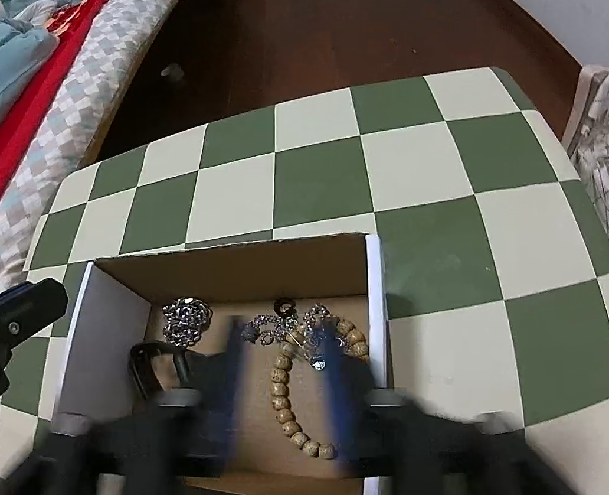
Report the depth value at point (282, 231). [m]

0.266

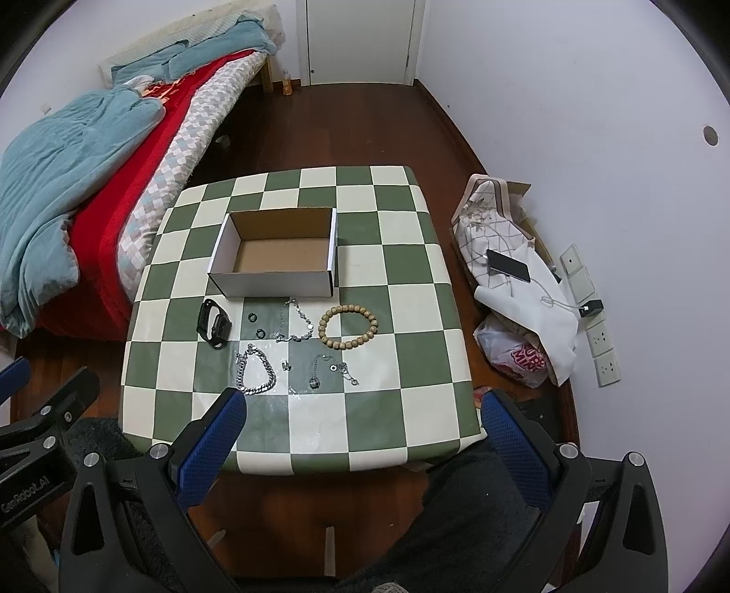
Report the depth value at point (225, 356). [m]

0.370

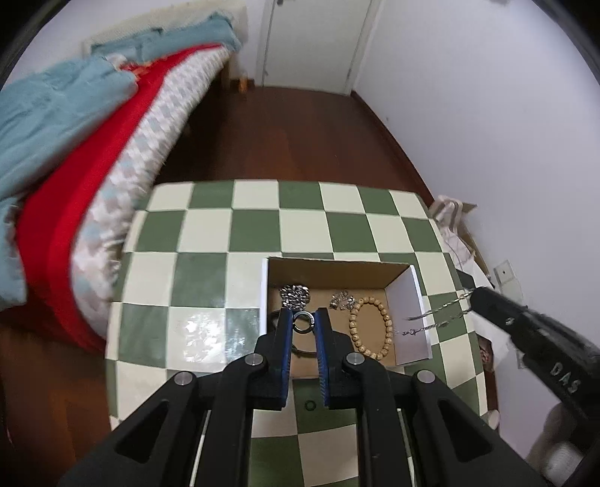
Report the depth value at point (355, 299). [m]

0.298

